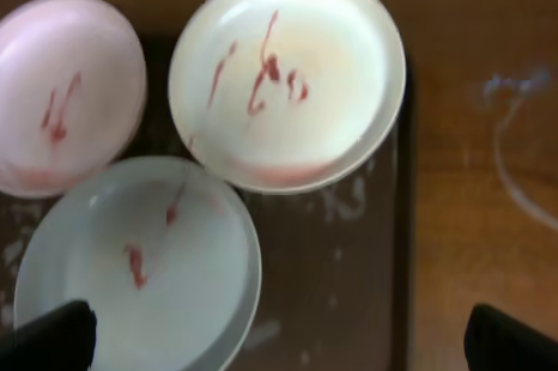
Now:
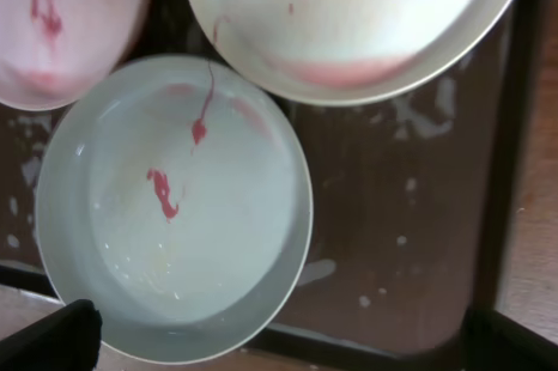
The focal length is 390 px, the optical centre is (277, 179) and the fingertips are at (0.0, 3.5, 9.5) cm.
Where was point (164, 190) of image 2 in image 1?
[137, 263]
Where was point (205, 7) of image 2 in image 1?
[184, 124]
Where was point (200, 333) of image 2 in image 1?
out of view
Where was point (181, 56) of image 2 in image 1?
[163, 158]
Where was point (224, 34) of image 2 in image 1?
[198, 142]
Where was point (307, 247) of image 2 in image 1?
[254, 309]
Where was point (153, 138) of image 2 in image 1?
[132, 220]
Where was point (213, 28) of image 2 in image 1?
[190, 138]
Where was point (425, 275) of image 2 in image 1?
[353, 332]
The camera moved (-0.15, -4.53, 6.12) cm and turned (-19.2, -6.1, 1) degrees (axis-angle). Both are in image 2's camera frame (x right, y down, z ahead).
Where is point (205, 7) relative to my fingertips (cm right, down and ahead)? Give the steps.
In image 1: (184, 124)
Lens distortion: small
Corrected for the turn = (184, 124) rotated by (19.2, 6.1, -1) degrees = (217, -17)
Shift in y = -17 - 7 = -24 px
Pixels from centre = -17 - 179 = -196 px
Depth = (focal length × move down - pixels from centre × move ahead) / shift = (390 × (-4.53) - (-196) × 6.12) / (-24) = (-1766.7 - (-1199.52)) / (-24) = -567.18 / (-24) = 23.6 cm
Right of the camera = (x - centre x) × depth / focal length = (205 - 277) × 23.6 / 390 = -4.4 cm
Down from the camera = (y - centre y) × depth / focal length = (7 - 179) × 23.6 / 390 = -10.4 cm
From the fingertips = (right, down, depth) - fingertips = (-4.4, -10.4, 23.6) - (0.0, 3.5, 9.5) = (-4.4, -13.9, 14.1) cm
Between the fingers? no
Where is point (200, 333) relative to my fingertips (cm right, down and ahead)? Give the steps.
In image 1: out of view, so can't triangulate
Depth by eye ≈ 25.0 cm
Right of the camera = (x - centre x) × depth / focal length = (200 - 277) × 25.0 / 390 = -4.9 cm
Down from the camera = (y - centre y) × depth / focal length = (333 - 179) × 25.0 / 390 = 9.9 cm
From the fingertips = (right, down, depth) - fingertips = (-4.9, 9.9, 25.0) - (0.0, 3.5, 9.5) = (-4.9, 6.4, 15.5) cm
Between the fingers? no
